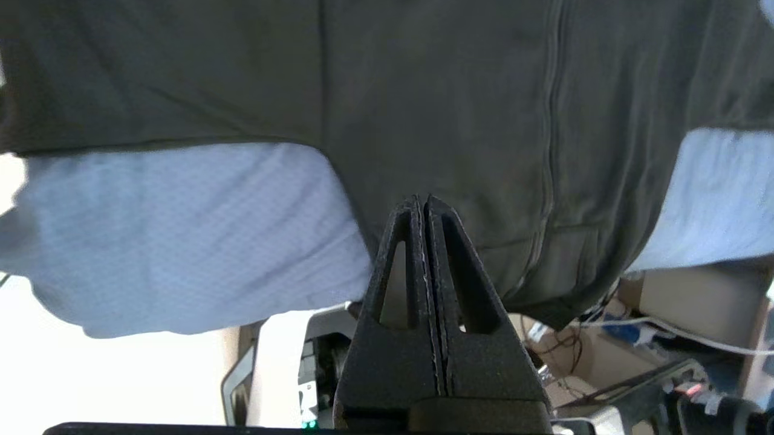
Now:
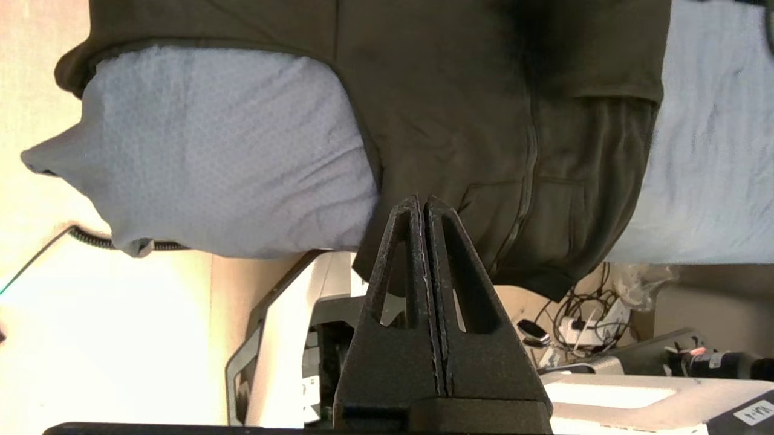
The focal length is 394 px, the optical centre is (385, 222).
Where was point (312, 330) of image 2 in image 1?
[308, 341]
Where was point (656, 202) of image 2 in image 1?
[670, 229]
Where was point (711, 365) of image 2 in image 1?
[707, 411]
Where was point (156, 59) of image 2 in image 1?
[98, 169]
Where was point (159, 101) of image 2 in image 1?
[109, 217]
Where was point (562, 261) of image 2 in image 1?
[567, 296]
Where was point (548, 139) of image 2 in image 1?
[564, 187]
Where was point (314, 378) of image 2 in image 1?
[311, 384]
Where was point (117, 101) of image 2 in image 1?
[55, 219]
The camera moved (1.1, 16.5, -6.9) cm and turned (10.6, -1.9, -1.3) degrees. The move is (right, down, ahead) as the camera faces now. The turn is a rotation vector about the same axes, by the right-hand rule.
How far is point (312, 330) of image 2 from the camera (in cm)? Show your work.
Same point in image 1: (308, 341)
Lens distortion: small
Without the rotation = (308, 341) rotated by (-10.6, 1.9, 1.3) degrees = (312, 423)
Shift in y = 423 - 330 = 93 px
Pixels from centre = 423 - 222 = 201 px
Depth = (focal length * move down - pixels from centre * move ahead) / shift = (394 * 16.5 - 201 * (-6.9)) / 93 = (6501 - (-1386.9)) / 93 = 7887.9 / 93 = 84.8 cm
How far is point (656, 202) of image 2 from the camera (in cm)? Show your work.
Same point in image 1: (670, 229)
Lens distortion: small
Without the rotation = (670, 229) rotated by (-10.6, 1.9, 1.3) degrees = (696, 311)
Shift in y = 311 - 202 = 109 px
Pixels from centre = 311 - 222 = 89 px
Depth = (focal length * move down - pixels from centre * move ahead) / shift = (394 * 16.5 - 89 * (-6.9)) / 109 = (6501 - (-614.1)) / 109 = 7115.1 / 109 = 65.3 cm
